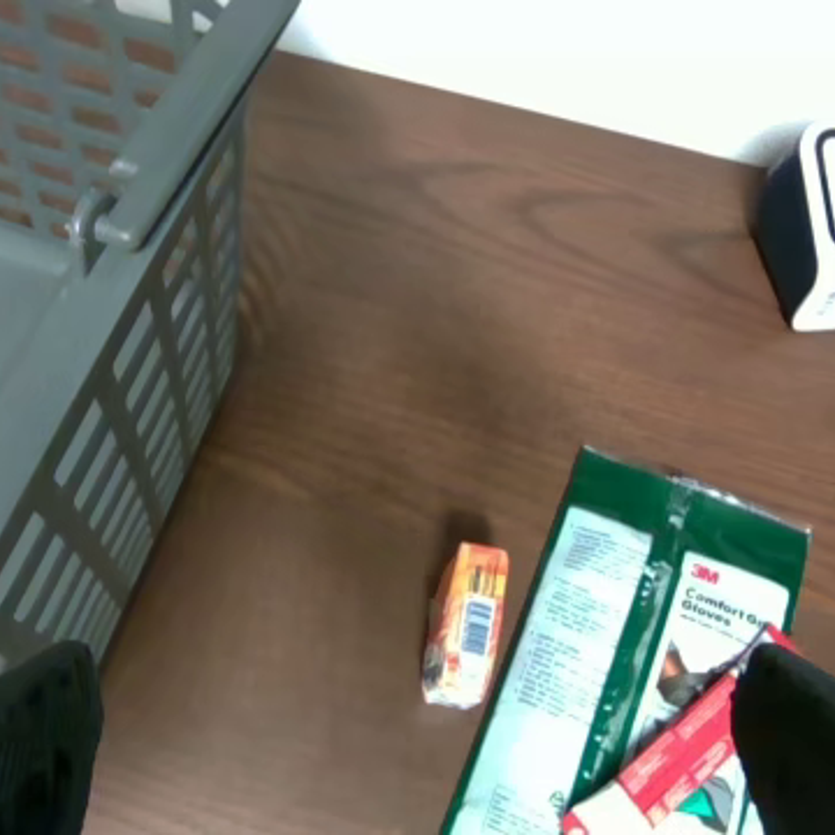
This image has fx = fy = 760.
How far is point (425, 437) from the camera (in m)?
0.463
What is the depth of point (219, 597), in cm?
40.8
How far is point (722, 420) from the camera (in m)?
0.494
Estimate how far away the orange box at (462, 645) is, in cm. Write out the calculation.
True size ≈ 7.8 cm
Opposite edges: (453, 707), (477, 546)
Apparent size = √((477 − 453)² + (707 − 546)²) = 163 px
Distance = focal length × true size ÷ apparent size = 760 × 7.8 ÷ 163 = 36.4 cm
